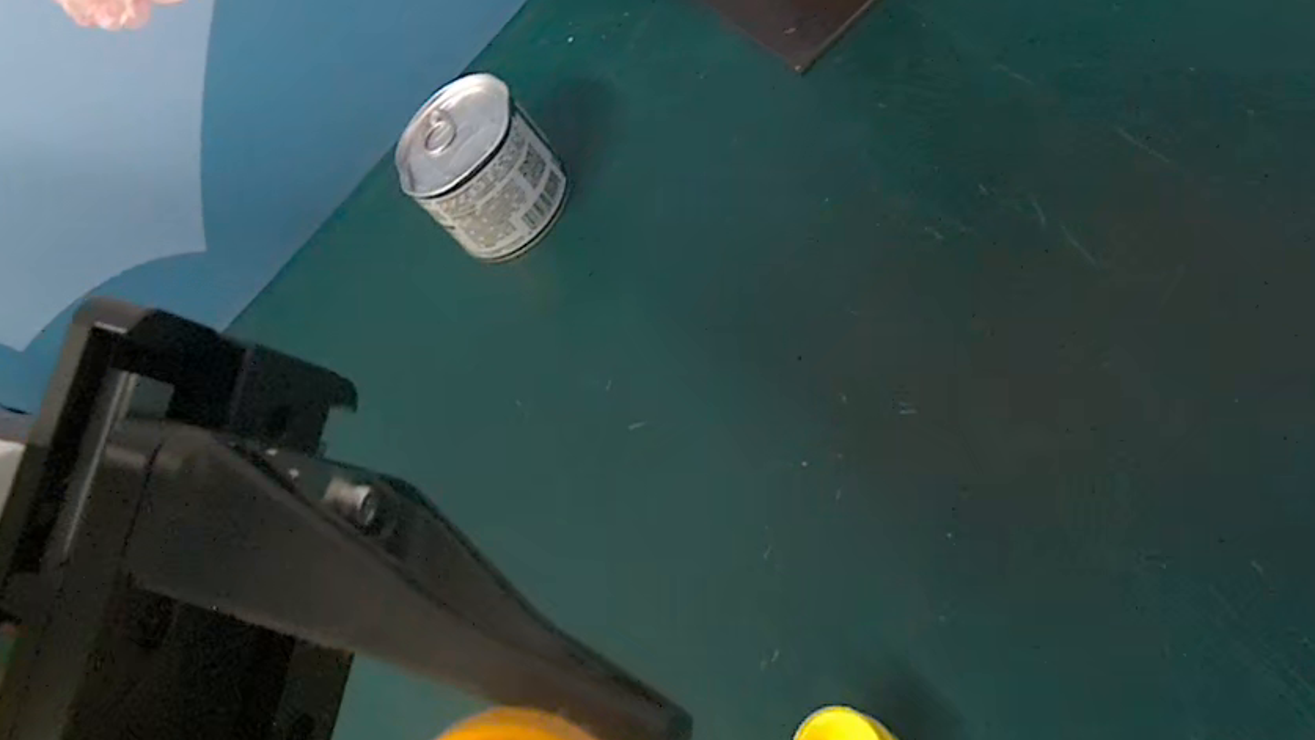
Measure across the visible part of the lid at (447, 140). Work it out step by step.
Physical size ≈ 7.5 cm
Edges: (402, 186), (503, 85)
Size in pixels = √((503 - 402)² + (186 - 85)²) = 143 px
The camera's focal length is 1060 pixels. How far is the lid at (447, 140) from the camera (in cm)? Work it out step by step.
Distance from the camera = focal length × physical size / size in pixels = 1060 × 7.5 / 143 = 55.6 cm
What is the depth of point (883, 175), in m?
0.483
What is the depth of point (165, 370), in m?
0.185
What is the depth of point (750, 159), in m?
0.533
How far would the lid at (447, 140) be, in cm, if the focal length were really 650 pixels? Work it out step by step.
Distance from the camera = focal length × physical size / size in pixels = 650 × 7.5 / 143 = 34.1 cm
